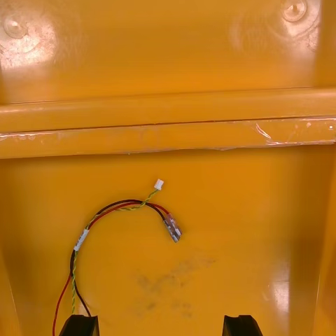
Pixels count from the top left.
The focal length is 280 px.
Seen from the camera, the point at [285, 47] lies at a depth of 21.8 centimeters.
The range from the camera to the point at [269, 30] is 21.6 centimeters.
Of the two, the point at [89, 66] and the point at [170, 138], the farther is the point at [89, 66].
